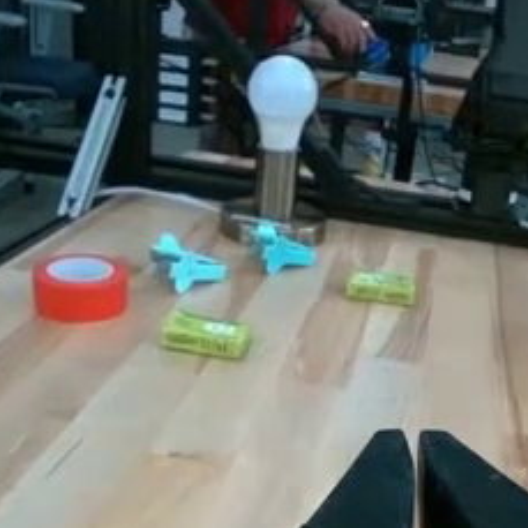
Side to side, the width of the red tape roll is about 56 mm.
